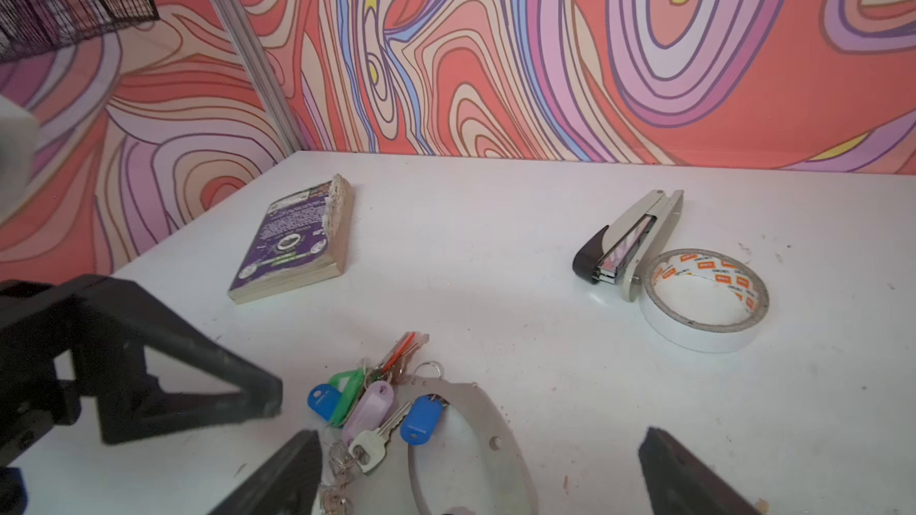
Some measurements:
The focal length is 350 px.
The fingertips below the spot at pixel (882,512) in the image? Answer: no
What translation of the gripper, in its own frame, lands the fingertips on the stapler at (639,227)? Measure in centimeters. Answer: right by 17.1 centimeters, down by 5.3 centimeters and forward by 26.5 centimeters
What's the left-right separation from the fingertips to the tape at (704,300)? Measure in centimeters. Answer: right by 20.5 centimeters
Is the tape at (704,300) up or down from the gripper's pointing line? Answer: down
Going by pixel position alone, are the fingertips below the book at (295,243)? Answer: yes
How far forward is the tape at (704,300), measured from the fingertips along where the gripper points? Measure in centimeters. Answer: 19.3 centimeters
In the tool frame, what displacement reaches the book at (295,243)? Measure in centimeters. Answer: left by 22.6 centimeters, down by 10.4 centimeters and forward by 34.2 centimeters
